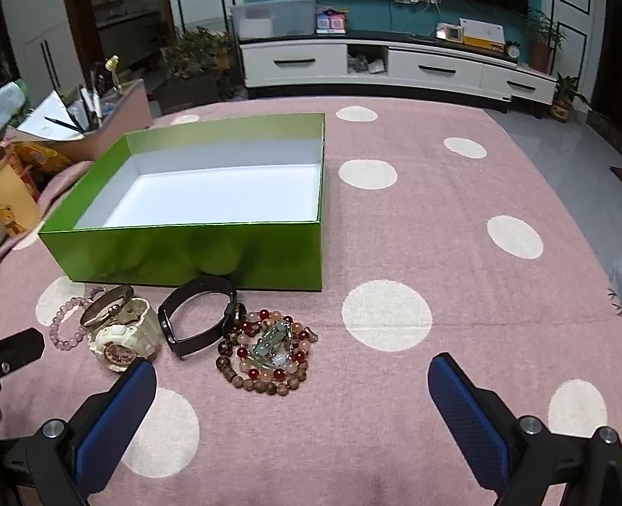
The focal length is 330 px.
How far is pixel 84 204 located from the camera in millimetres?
306

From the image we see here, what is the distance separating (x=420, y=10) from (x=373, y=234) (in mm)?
2083

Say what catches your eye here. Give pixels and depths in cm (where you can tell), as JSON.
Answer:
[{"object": "black band", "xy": [199, 324]}, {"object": "coiled red-brown bead string", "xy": [262, 386]}, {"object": "cream watch", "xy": [122, 337], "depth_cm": 19.9}, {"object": "empty green box", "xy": [193, 255], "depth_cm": 24.4}]

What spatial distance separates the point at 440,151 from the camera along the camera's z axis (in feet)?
1.433

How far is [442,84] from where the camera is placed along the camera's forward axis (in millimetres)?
1659

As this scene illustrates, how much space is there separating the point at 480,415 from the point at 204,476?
0.584ft

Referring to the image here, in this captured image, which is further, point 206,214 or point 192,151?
point 192,151

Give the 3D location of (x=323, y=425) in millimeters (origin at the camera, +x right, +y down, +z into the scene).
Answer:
(9, 113, 192)

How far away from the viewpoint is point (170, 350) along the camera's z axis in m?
0.233

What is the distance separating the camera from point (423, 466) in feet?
0.546

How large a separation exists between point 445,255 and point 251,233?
184 mm

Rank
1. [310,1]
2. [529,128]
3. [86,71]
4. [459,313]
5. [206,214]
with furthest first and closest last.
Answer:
1. [86,71]
2. [529,128]
3. [310,1]
4. [206,214]
5. [459,313]

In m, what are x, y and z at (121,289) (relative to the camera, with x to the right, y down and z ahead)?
(-0.175, 0.033, 0.264)

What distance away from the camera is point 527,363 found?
0.683 ft

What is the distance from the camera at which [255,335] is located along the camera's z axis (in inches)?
9.51

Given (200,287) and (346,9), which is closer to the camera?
(200,287)

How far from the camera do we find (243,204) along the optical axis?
1.168 ft

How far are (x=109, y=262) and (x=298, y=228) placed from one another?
18.0 cm
